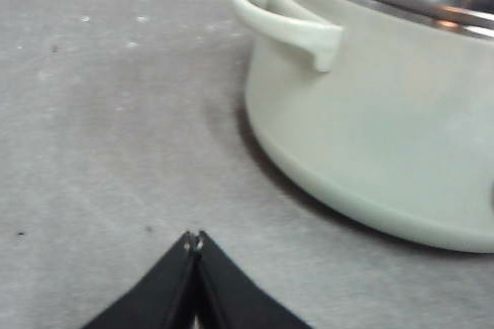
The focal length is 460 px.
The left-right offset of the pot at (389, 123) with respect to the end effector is 94 millimetres right.
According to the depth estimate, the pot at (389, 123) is 224 millimetres from the camera.
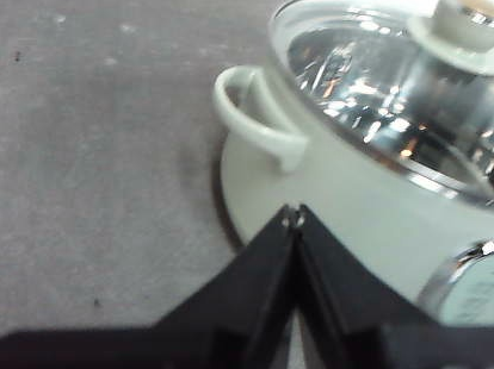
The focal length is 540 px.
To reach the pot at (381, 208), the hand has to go right.
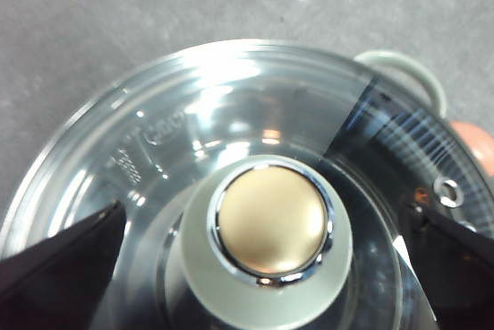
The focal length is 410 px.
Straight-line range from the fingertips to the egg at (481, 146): 280 millimetres.
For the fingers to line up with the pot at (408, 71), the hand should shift 93 millimetres right.
